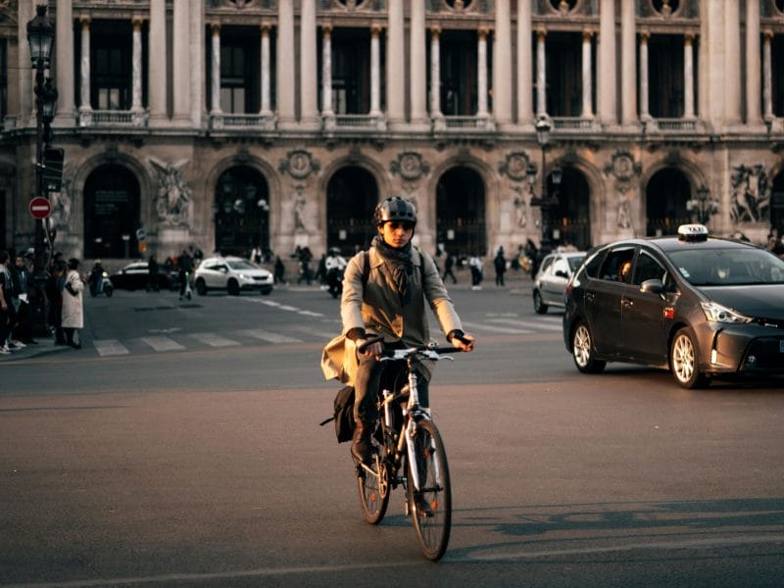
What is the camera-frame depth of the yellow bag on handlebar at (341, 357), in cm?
1000.8
